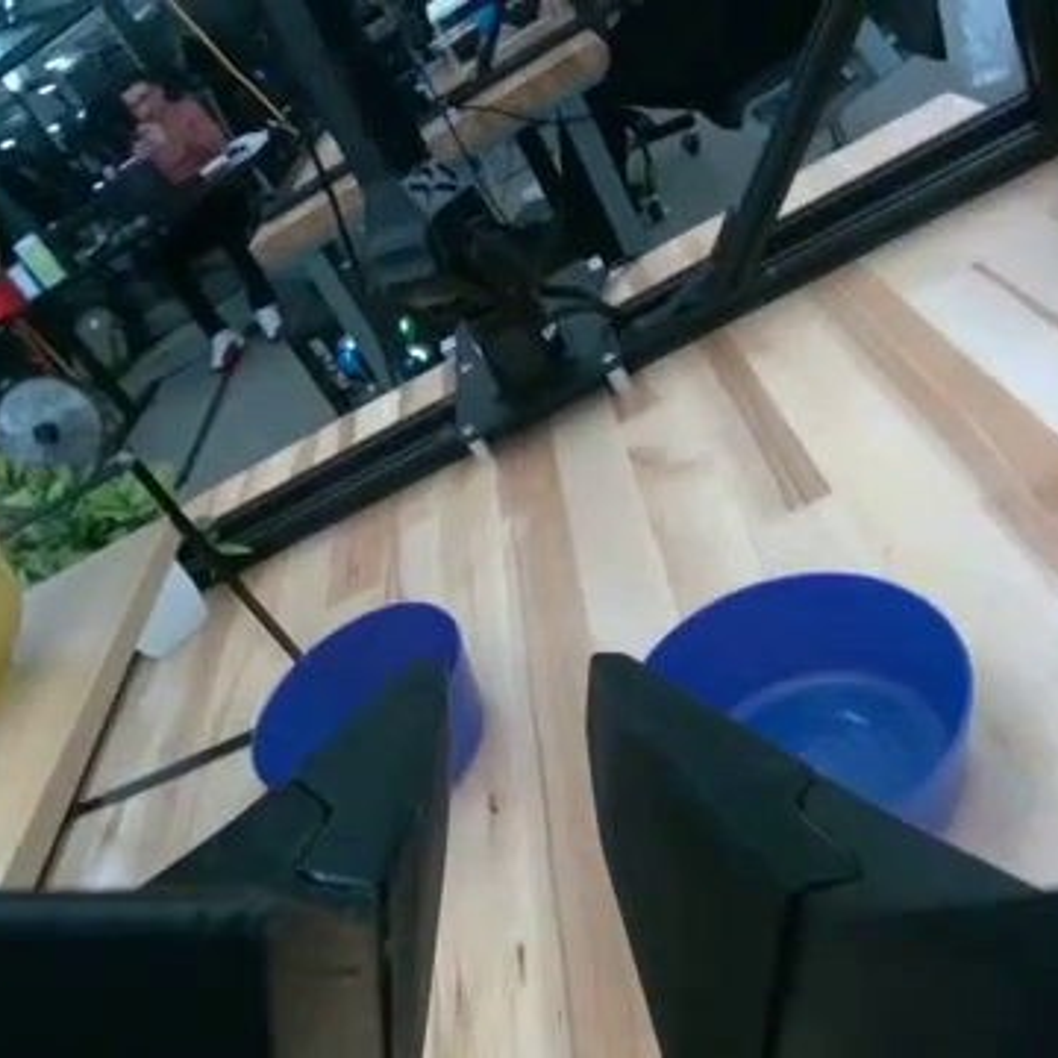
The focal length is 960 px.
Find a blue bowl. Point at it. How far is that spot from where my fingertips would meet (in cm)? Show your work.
Where the fingertips would meet: pixel (527, 705), depth: about 11.0 cm
Blue bowl: pixel (821, 656), depth: about 36.4 cm
Forward = object depth - fingertip depth = 36.4 - 11.0 = 25.4 cm
Right of the fingertips: about 13.6 cm
Down from the fingertips: about 2.6 cm
Total distance = sqrt(forward^2 + right^2 + down^2) = sqrt(25.4^2 + 13.6^2 + 2.6^2) = 28.9 cm
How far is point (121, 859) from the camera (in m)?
0.530
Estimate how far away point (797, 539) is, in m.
0.440
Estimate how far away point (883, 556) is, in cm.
40.4
